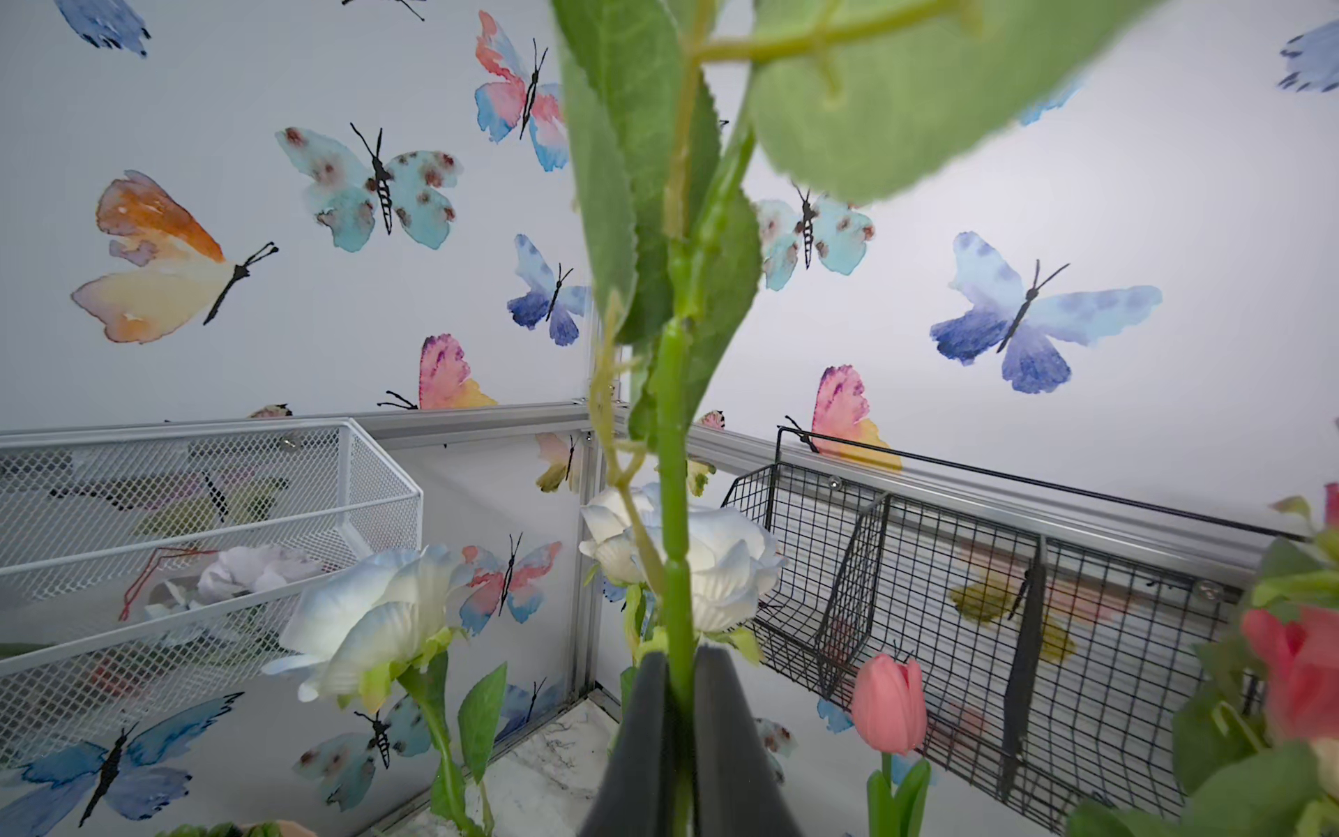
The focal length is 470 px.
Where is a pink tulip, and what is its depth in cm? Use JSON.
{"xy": [890, 699], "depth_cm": 24.1}
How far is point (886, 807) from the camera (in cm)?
23.8
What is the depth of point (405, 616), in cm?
20.5
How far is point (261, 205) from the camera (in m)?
0.383
